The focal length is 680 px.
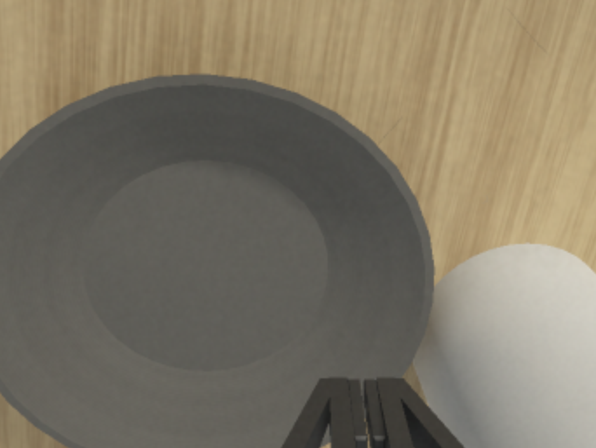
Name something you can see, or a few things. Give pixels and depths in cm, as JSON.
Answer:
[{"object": "plate", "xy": [190, 271], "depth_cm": 23.2}]

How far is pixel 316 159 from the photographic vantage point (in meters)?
0.208

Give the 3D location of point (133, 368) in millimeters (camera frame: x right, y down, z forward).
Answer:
(-58, 51, 245)

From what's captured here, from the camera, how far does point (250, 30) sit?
0.661 feet

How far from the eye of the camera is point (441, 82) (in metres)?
0.214

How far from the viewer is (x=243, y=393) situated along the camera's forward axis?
9.89 inches

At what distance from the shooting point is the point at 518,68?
0.214m

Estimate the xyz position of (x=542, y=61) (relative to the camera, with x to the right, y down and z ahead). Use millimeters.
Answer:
(79, -52, 213)

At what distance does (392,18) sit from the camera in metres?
0.203

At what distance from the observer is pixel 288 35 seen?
203mm

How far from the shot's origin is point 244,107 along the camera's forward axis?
193 millimetres
